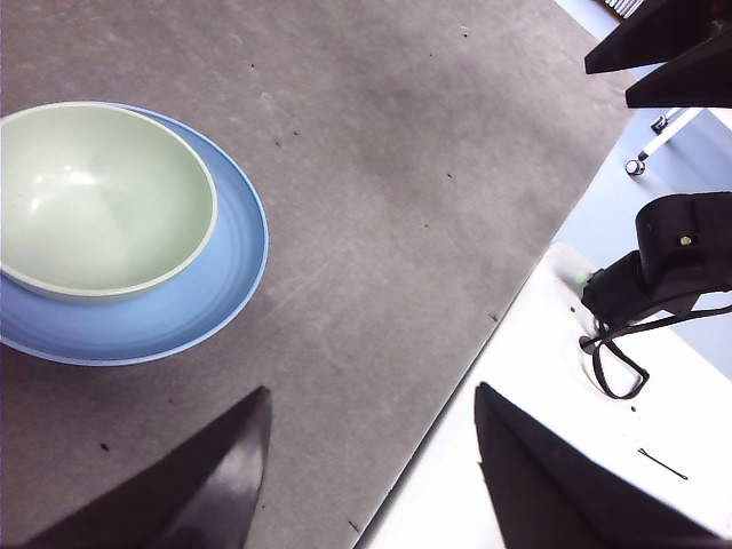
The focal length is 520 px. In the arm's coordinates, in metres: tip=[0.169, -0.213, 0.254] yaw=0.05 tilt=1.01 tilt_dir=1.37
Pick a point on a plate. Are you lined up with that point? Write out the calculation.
Plate: pixel (216, 296)
Spot straight below the gripper: (232, 544)
Error right in the image ≈ -0.037 m
Error up in the image ≈ 0.129 m
Image right, in the arm's axes = (cos(yaw), sin(yaw)) = (cos(0.05), sin(0.05)) = (0.999, 0.050)
Image up, in the arm's axes = (-sin(yaw), cos(yaw)) = (-0.050, 0.999)
Move = error right · image right + error up · image up = -0.037 · (0.999, 0.050) + 0.129 · (-0.050, 0.999) = (-0.043, 0.127) m
New position = tip + move = (0.169, -0.213) + (-0.043, 0.127) = (0.126, -0.086) m
Distance to move = √((-0.043)² + 0.127²) = 0.134 m
Lined up (within 0.02 m)? 0.134 ≥ 0.02, so no
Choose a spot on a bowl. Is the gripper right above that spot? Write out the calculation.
Bowl: pixel (97, 198)
Spot straight below the gripper: (232, 544)
Error right in the image ≈ -0.119 m
Error up in the image ≈ 0.183 m
Image right, in the arm's axes = (cos(yaw), sin(yaw)) = (cos(0.05), sin(0.05)) = (0.999, 0.050)
Image up, in the arm's axes = (-sin(yaw), cos(yaw)) = (-0.050, 0.999)
Move = error right · image right + error up · image up = -0.119 · (0.999, 0.050) + 0.183 · (-0.050, 0.999) = (-0.128, 0.177) m
New position = tip + move = (0.169, -0.213) + (-0.128, 0.177) = (0.041, -0.036) m
Distance to move = √((-0.128)² + 0.177²) = 0.218 m
Lined up (within 0.02 m)? 0.218 ≥ 0.02, so no
